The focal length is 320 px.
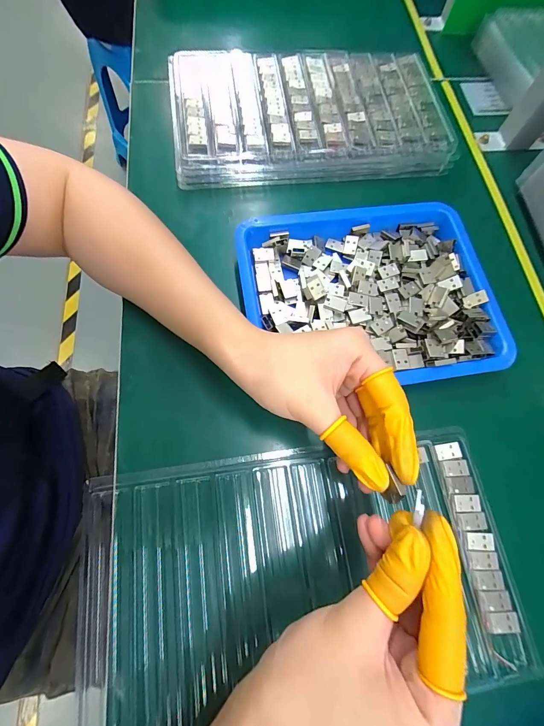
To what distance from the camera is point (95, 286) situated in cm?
148.6

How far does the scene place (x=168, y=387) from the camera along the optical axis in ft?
0.879

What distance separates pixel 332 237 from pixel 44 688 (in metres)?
0.552

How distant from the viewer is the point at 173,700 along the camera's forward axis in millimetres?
197

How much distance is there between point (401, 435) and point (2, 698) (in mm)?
485

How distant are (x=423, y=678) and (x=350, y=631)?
1.22 inches

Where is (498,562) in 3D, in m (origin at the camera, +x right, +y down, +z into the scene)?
(0.160, 0.140, 0.225)

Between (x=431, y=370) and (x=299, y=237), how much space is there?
6.67 inches

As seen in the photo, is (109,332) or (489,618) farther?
(109,332)

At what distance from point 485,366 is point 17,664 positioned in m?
0.517

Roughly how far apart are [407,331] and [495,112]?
34.8cm

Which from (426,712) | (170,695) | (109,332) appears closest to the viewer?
(426,712)

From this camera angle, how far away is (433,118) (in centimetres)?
34.2

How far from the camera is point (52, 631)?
1.092 ft

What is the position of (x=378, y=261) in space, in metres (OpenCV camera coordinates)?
(0.098, -0.094, 0.294)

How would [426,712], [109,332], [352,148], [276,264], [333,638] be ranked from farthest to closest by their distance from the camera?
1. [109,332]
2. [352,148]
3. [276,264]
4. [333,638]
5. [426,712]

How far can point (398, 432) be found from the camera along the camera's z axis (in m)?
0.170

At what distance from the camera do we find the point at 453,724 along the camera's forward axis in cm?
12.0

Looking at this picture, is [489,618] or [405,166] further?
[405,166]

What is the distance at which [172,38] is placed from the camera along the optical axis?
43.0cm

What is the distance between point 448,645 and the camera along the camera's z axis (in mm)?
131

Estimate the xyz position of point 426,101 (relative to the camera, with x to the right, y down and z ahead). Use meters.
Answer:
(0.169, -0.285, 0.348)
